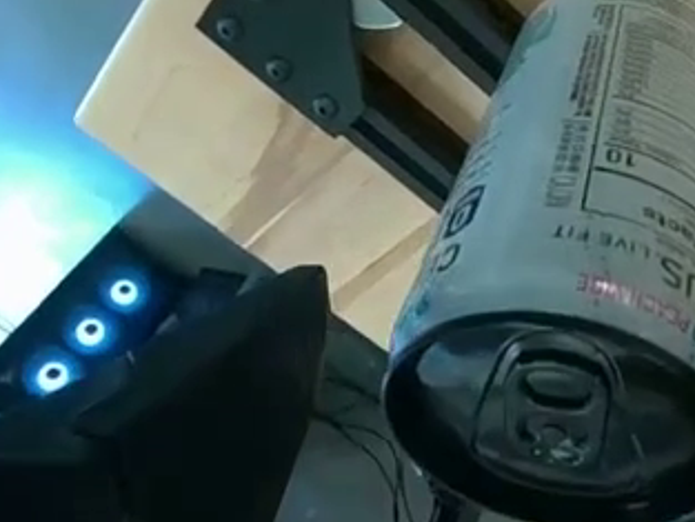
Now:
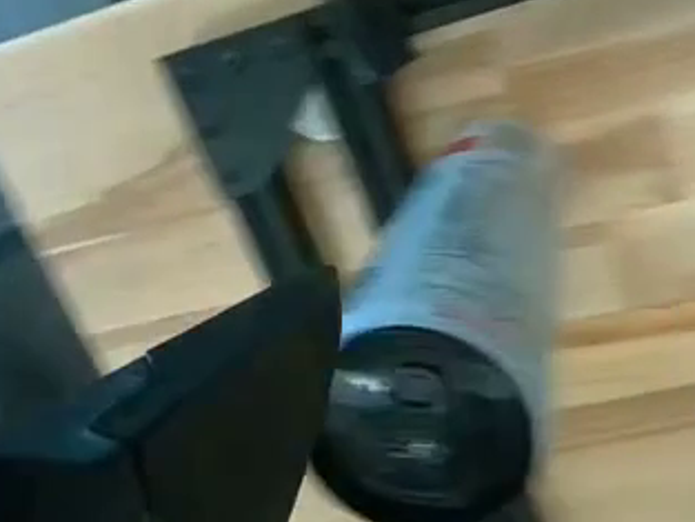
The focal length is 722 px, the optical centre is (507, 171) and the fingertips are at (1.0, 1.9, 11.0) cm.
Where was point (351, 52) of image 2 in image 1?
out of view
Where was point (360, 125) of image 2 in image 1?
out of view
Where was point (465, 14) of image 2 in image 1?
out of view
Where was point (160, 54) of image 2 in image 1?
[200, 15]
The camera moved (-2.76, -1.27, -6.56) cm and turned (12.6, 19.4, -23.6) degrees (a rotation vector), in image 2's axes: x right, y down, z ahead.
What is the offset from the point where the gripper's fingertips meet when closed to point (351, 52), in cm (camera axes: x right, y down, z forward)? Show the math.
In image 1: out of view, so can't triangulate
Depth by eye ≈ 26.1 cm
Right of the camera = (x − centre x) × depth ÷ focal length = (351 − 507) × 26.1 ÷ 722 = -5.6 cm
Down from the camera = (y − centre y) × depth ÷ focal length = (52 − 171) × 26.1 ÷ 722 = -4.3 cm
Offset = (right, down, depth) − fingertips = (-5.6, -4.3, 26.1) − (1.0, 1.9, 11.0) = (-6.6, -6.2, 15.1) cm
If I closed now, would that point be between the fingertips? no
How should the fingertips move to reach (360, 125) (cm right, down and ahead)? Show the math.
In image 1: out of view, so can't triangulate
Depth by eye ≈ 28.0 cm
Right of the camera = (x − centre x) × depth ÷ focal length = (360 − 507) × 28.0 ÷ 722 = -5.7 cm
Down from the camera = (y − centre y) × depth ÷ focal length = (125 − 171) × 28.0 ÷ 722 = -1.8 cm
Offset = (right, down, depth) − fingertips = (-5.7, -1.8, 28.0) − (1.0, 1.9, 11.0) = (-6.7, -3.7, 17.0) cm
If I closed now, would that point be between the fingertips? no
